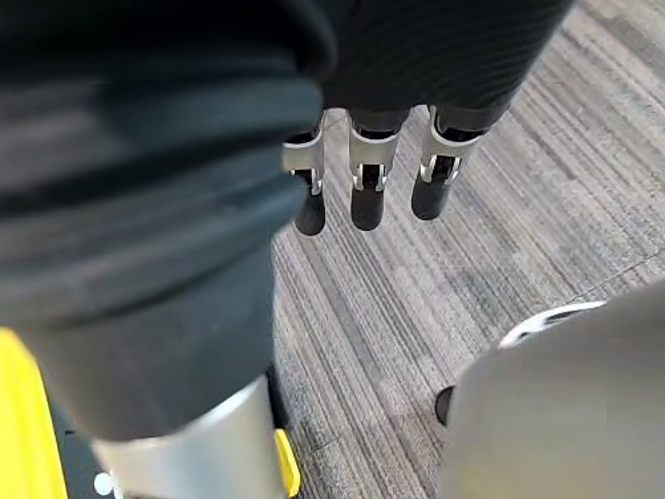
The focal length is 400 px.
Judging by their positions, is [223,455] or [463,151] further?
[463,151]

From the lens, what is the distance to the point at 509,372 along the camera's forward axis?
101 millimetres

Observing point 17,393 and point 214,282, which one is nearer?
point 214,282

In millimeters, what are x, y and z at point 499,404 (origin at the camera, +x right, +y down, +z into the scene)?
(42, 38, 99)

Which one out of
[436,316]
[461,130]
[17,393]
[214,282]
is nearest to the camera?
[214,282]

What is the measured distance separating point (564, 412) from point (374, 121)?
0.083m

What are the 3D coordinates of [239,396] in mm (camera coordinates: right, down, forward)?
(-14, 22, 61)

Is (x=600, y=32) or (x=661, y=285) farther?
(x=600, y=32)

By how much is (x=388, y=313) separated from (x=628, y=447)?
514 millimetres

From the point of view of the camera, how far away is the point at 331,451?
560mm

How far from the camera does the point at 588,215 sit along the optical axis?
1.729 feet

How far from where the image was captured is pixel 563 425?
85mm

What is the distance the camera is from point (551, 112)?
1.910 ft

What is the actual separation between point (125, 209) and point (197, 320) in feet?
0.056

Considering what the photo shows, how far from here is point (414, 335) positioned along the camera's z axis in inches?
22.18

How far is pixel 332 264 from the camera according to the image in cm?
63.9

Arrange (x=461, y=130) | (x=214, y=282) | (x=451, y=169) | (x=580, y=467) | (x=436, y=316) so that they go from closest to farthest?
(x=214, y=282) → (x=580, y=467) → (x=461, y=130) → (x=451, y=169) → (x=436, y=316)

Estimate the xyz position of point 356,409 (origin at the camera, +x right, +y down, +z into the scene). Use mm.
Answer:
(33, 226, 564)

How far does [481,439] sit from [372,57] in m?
0.092

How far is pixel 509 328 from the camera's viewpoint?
523 mm

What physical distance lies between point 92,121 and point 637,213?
24.70 inches

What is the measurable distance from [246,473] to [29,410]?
286mm

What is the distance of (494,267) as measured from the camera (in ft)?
1.808
